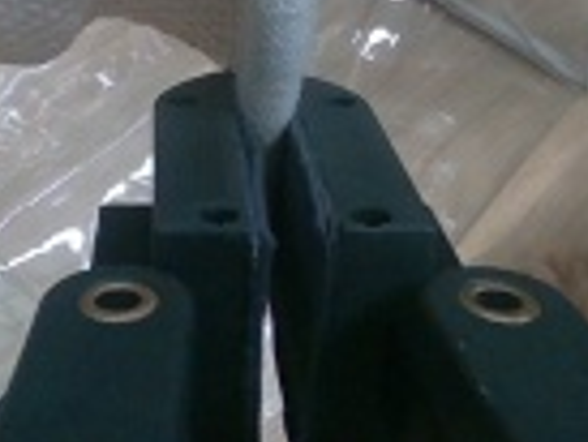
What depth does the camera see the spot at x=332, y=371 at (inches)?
3.2 in.
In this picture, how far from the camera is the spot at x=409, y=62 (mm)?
332 mm.
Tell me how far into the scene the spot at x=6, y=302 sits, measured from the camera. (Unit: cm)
24.7 cm.
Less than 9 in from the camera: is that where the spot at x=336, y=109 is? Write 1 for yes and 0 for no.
1
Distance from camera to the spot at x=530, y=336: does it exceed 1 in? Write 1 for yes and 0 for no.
1
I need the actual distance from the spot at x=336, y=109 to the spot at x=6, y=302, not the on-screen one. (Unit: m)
0.168 m.
